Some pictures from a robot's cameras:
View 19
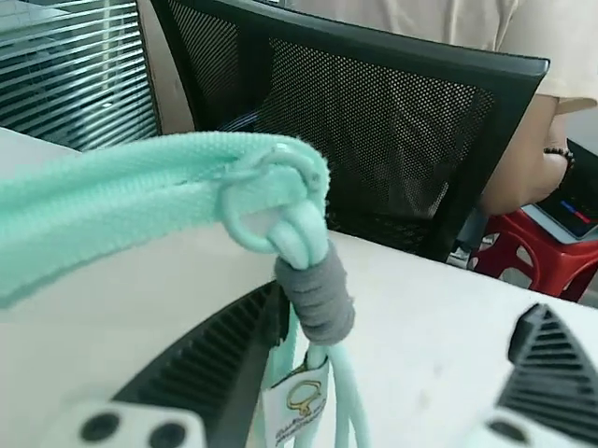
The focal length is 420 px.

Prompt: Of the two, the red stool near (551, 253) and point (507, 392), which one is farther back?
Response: red stool near (551, 253)

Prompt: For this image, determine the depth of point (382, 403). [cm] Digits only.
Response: 29.8

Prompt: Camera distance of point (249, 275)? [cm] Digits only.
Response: 37.6

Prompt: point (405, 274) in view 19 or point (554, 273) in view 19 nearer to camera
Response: point (405, 274) in view 19

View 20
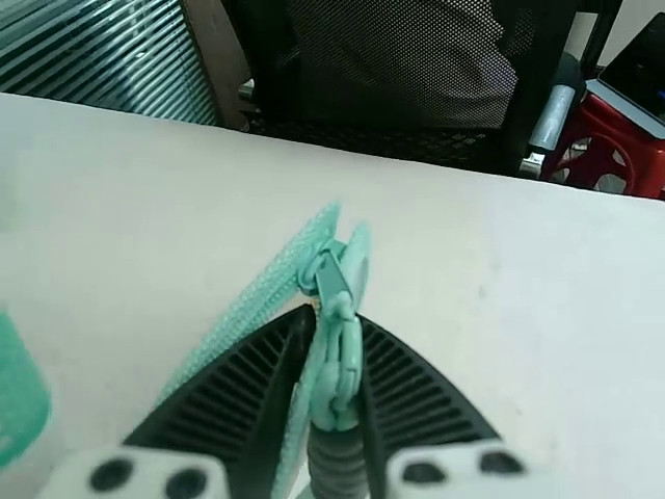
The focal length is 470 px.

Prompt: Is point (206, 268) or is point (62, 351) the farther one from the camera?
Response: point (206, 268)

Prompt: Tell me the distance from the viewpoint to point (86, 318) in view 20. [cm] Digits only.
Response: 37.5

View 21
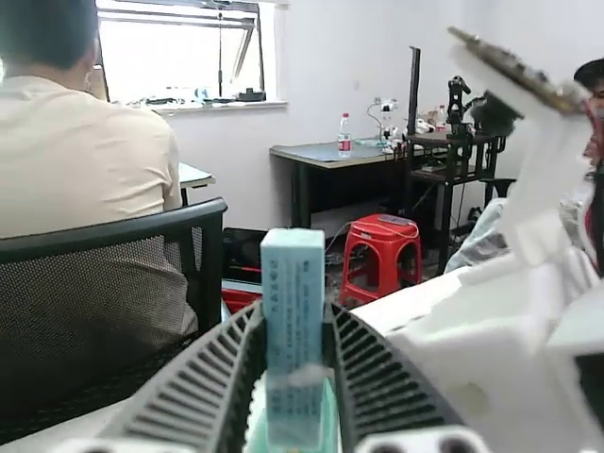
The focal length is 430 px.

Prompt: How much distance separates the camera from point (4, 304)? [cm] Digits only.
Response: 50.7

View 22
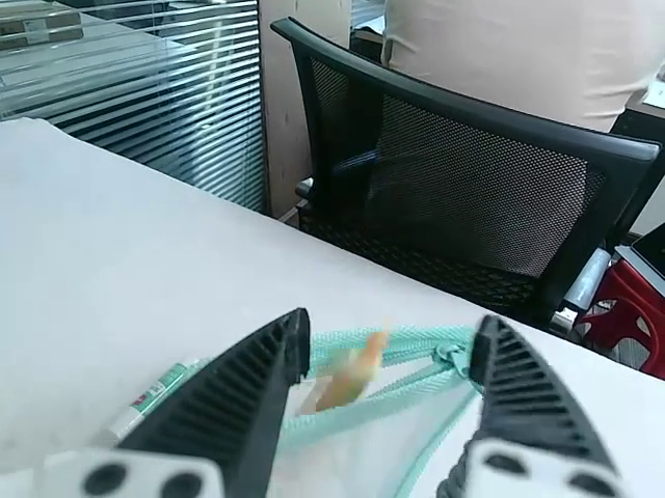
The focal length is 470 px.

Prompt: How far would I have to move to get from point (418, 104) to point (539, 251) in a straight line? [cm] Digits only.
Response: 26.4

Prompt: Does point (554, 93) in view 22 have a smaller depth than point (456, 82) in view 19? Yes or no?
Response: no

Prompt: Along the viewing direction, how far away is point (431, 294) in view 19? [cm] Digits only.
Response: 39.2

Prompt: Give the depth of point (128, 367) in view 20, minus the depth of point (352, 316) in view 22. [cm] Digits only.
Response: -13.0

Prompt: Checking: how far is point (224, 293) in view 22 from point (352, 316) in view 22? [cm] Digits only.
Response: 13.1

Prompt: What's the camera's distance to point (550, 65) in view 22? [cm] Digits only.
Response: 68.8

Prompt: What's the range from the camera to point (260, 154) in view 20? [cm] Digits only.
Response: 52.3

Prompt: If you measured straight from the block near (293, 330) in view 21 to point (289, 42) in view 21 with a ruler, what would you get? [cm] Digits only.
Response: 258.9

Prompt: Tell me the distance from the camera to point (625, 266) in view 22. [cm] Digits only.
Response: 112.7

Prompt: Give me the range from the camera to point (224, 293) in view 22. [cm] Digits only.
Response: 47.3

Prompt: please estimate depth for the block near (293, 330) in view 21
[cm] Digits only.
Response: 11.8

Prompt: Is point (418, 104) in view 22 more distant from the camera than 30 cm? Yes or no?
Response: yes

